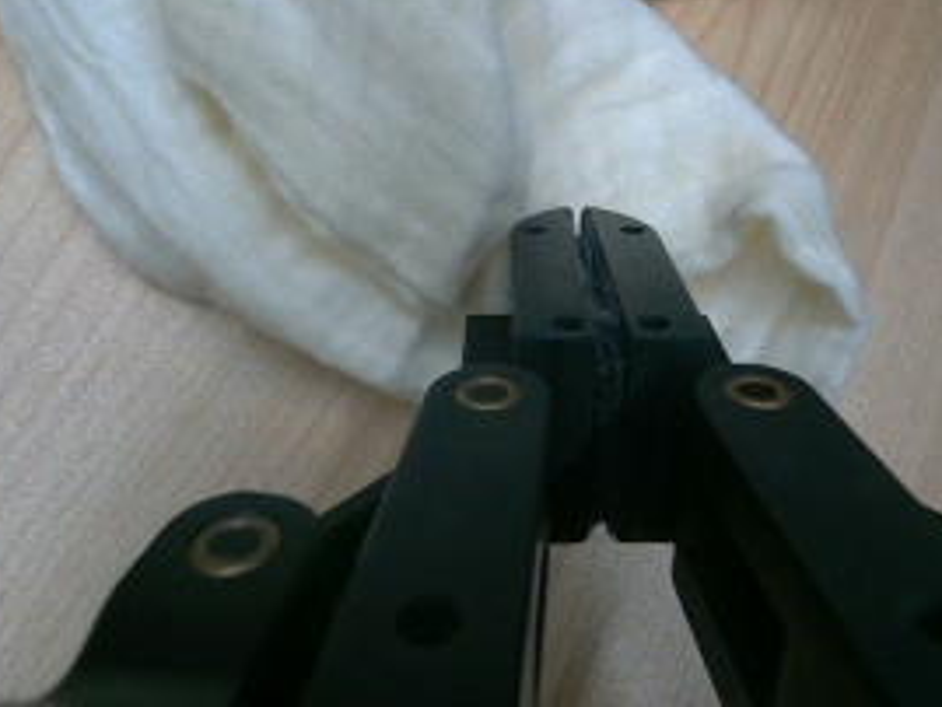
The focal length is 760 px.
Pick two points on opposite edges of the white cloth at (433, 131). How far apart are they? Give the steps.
Real size ≈ 10.1 cm
Opposite edges: (47, 131), (779, 131)
Size in pixels = 779 - 47 = 732 px
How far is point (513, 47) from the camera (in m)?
0.09
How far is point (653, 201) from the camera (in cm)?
9.6
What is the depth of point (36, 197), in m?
0.11
